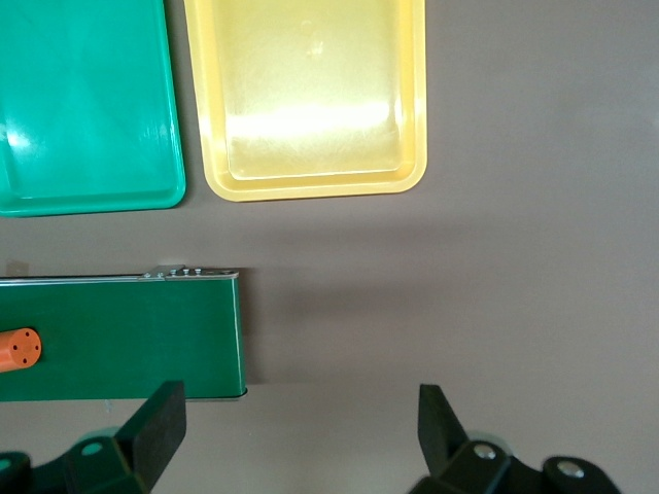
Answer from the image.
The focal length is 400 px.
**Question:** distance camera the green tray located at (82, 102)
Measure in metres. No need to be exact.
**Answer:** 0.48 m

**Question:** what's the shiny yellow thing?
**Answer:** a tray

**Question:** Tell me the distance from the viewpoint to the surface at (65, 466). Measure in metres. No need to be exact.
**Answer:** 0.10 m

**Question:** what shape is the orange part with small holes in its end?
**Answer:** cylindrical

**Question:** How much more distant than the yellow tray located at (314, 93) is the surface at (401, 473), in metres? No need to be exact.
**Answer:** 0.10 m

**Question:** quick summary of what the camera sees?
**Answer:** Two shiny trays and a green box-like object with an orange cylindrical piece sit on a grey surface, with black gripper fingers at the bottom edge.

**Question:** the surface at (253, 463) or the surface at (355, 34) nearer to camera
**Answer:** the surface at (355, 34)

